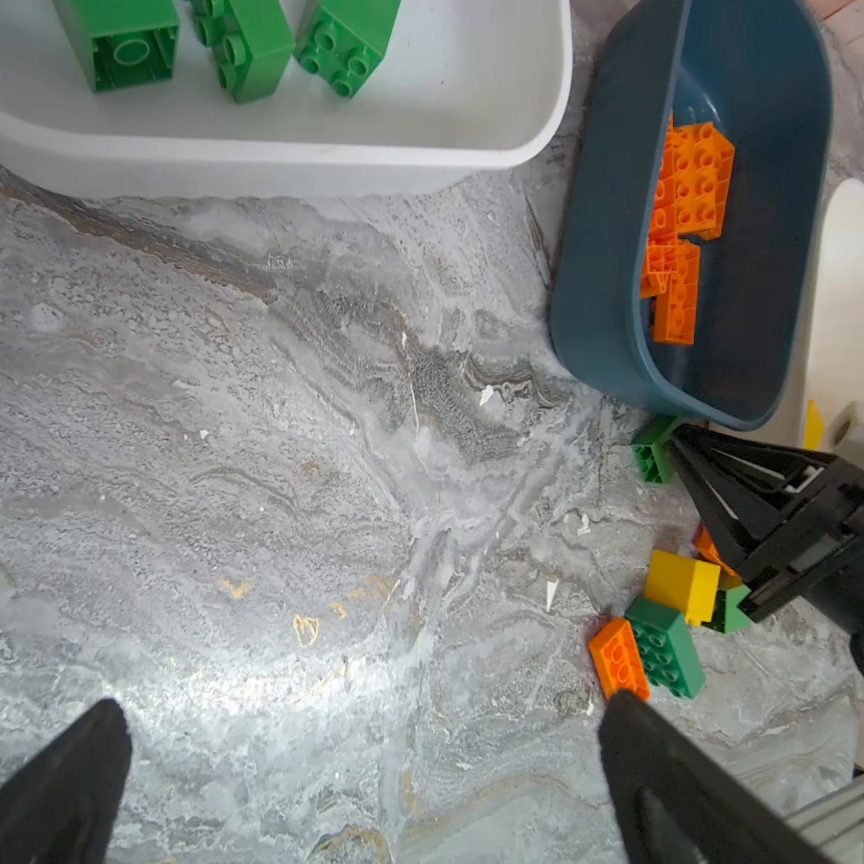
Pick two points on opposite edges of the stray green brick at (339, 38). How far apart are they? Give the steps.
Real span ≈ 3.6 cm
Edges: (301, 28), (385, 52)
Apparent span = √((385 - 301)² + (52 - 28)²) = 87 px
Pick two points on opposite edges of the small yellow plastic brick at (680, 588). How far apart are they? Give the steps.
Real span ≈ 3.5 cm
Edges: (676, 609), (688, 558)
Apparent span = √((688 - 676)² + (609 - 558)²) = 52 px
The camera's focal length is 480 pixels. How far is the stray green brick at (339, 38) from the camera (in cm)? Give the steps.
Depth = focal length × real span / apparent span = 480 × 3.6 / 87 = 19.9 cm
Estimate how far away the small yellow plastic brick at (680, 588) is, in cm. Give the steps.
Depth = focal length × real span / apparent span = 480 × 3.5 / 52 = 32.3 cm
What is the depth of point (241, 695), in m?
0.226
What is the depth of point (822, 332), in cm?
44.2
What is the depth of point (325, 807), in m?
0.250
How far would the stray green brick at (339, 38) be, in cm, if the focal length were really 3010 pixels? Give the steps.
Depth = focal length × real span / apparent span = 3010 × 3.6 / 87 = 124.6 cm
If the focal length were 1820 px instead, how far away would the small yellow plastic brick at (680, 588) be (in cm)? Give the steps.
Depth = focal length × real span / apparent span = 1820 × 3.5 / 52 = 122.5 cm
